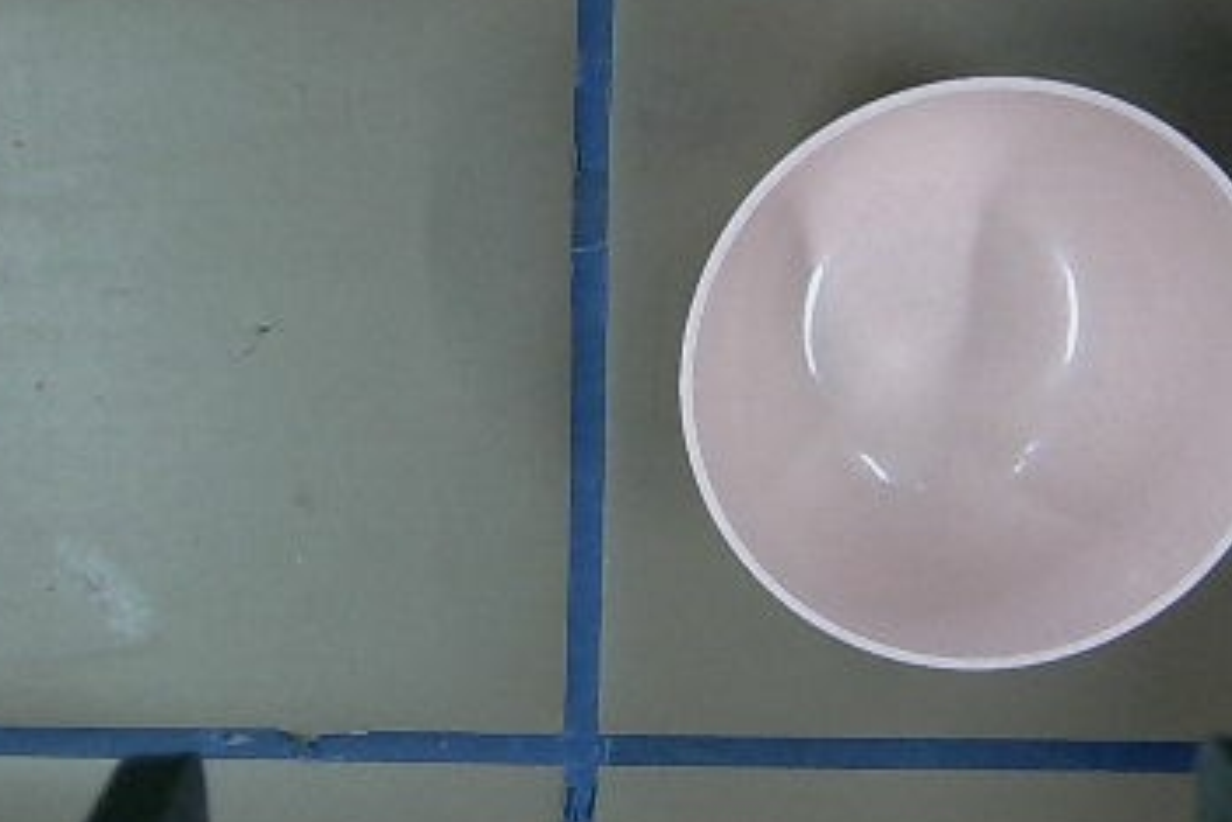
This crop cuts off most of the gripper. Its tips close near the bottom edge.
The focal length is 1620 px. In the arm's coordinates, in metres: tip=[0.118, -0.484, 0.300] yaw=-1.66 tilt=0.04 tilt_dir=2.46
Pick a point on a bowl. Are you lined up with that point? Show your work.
Bowl: pixel (992, 376)
Where the gripper would land: (637, 273)
Error right in the image ≈ 0.100 m
Error up in the image ≈ -0.030 m
Image right, in the arm's axes = (cos(yaw), sin(yaw)) = (cos(-1.66), sin(-1.66)) = (-0.089, -0.996)
Image up, in the arm's axes = (-sin(yaw), cos(yaw)) = (0.996, -0.089)
Move = error right × image right + error up × image up = 0.100 × (-0.089, -0.996) + (-0.030) × (0.996, -0.089) = (-0.039, -0.097) m
Target = tip + move = (0.118, -0.484) + (-0.039, -0.097) = (0.079, -0.581) m
Length of the move = √((-0.039)² + (-0.097)²) = 0.105 m
Lined up (within 0.02 m)? 0.105 ≥ 0.02, so no
